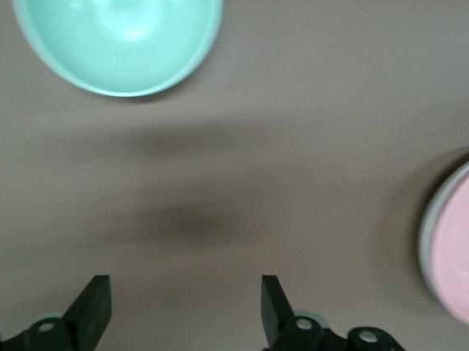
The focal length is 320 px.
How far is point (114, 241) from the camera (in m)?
0.311
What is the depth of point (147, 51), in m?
0.269
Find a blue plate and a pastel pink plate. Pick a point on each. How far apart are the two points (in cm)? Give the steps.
Blue plate: at (121, 29), depth ≈ 26.6 cm
Pastel pink plate: at (444, 236), depth ≈ 33.7 cm
Difference in the image plane ≈ 37.4 cm
Depth difference = 33.7 - 26.6 = 7.1 cm
Total distance = √(difference in the image plane² + depth difference²) = √(37.4² + 7.1²) = 38.1 cm
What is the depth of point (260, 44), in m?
0.287
